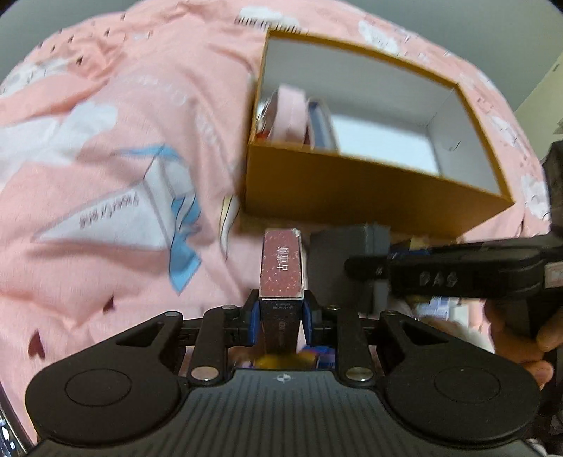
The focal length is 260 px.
Tell me how far into the scene pixel x=492, y=116 sits, measured from the camera. In centimetres, please. A rough figure will do. 62
I'd like the distance from the camera to pixel x=232, y=72. In centimetres, please. A rough figure will do. 27
If I'm looking through this camera, how far away is pixel x=226, y=84 in centimetres? A rough figure will do. 25
please estimate depth for pixel x=319, y=114
In centimetres, please. A rough figure will do. 21
